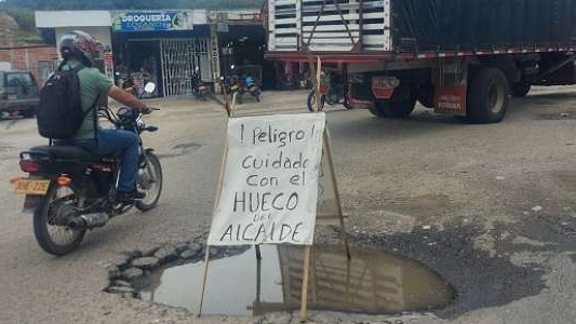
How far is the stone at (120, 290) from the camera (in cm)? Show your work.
Edges: (108, 289), (135, 290)
Actual size ≈ 18.4 cm
Apparent size = √((135 − 108)² + (290 − 289)²) = 27 px
Focal length ≈ 630 px
Distance = focal length × actual size / apparent size = 630 × 18.4 / 27 = 429.3 cm
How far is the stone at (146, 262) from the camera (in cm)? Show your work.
Edges: (131, 262), (158, 262)
Actual size ≈ 20.5 cm
Apparent size = 158 − 131 = 27 px
Distance = focal length × actual size / apparent size = 630 × 20.5 / 27 = 478.3 cm
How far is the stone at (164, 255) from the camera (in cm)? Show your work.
Edges: (157, 261), (179, 248)
Actual size ≈ 20.2 cm
Apparent size = √((179 − 157)² + (261 − 248)²) = 26 px
Distance = focal length × actual size / apparent size = 630 × 20.2 / 26 = 489.5 cm
